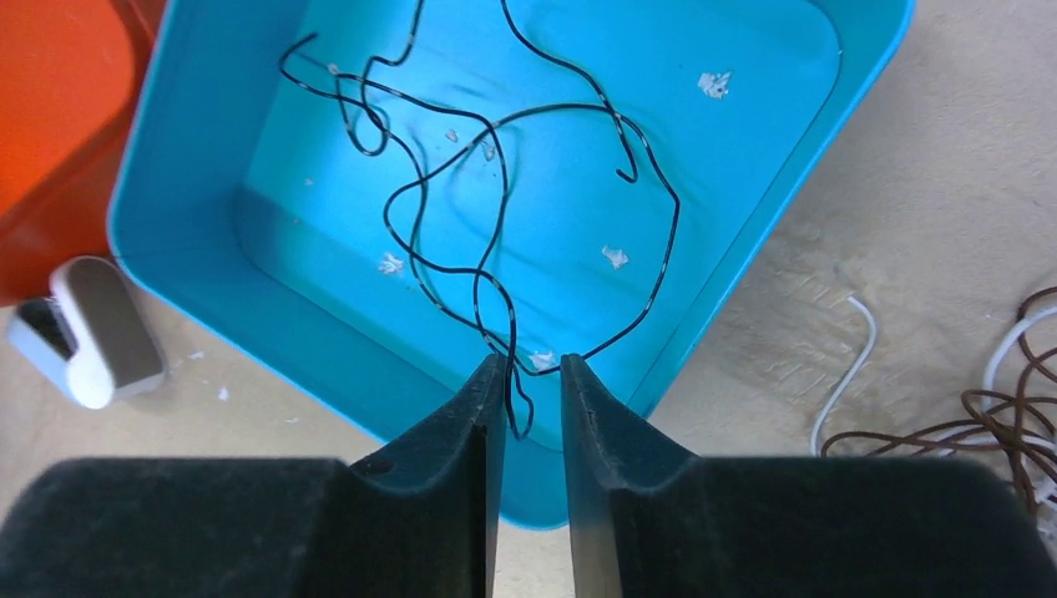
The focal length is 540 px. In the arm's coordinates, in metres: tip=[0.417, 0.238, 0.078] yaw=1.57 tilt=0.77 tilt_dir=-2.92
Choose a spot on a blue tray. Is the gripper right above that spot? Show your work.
Blue tray: at (251, 237)
Where the gripper would land: (567, 322)
Gap right in the picture ≈ -0.137 m
Gap up in the picture ≈ 0.032 m
Picture right, in the arm's axes = (cos(yaw), sin(yaw)) = (cos(1.57), sin(1.57)) = (0.001, 1.000)
Picture up, in the arm's axes = (-sin(yaw), cos(yaw)) = (-1.000, 0.001)
Move = gap right * picture right + gap up * picture up = -0.137 * (0.001, 1.000) + 0.032 * (-1.000, 0.001) = (-0.032, -0.137) m
New position = tip + move = (0.417, 0.238) + (-0.032, -0.137) = (0.385, 0.101) m
Distance to move = sqrt((-0.032)^2 + (-0.137)^2) = 0.141 m
Lined up (within 0.02 m)? 0.141 >= 0.02, so no
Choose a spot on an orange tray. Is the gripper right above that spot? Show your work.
Orange tray: at (75, 42)
Where the gripper would land: (567, 322)
Gap right in the picture ≈ -0.215 m
Gap up in the picture ≈ 0.116 m
Picture right, in the arm's axes = (cos(yaw), sin(yaw)) = (cos(1.57), sin(1.57)) = (0.001, 1.000)
Picture up, in the arm's axes = (-sin(yaw), cos(yaw)) = (-1.000, 0.001)
Move = gap right * picture right + gap up * picture up = -0.215 * (0.001, 1.000) + 0.116 * (-1.000, 0.001) = (-0.116, -0.215) m
New position = tip + move = (0.417, 0.238) + (-0.116, -0.215) = (0.301, 0.023) m
Distance to move = sqrt((-0.116)^2 + (-0.215)^2) = 0.244 m
Lined up (within 0.02 m)? 0.244 >= 0.02, so no
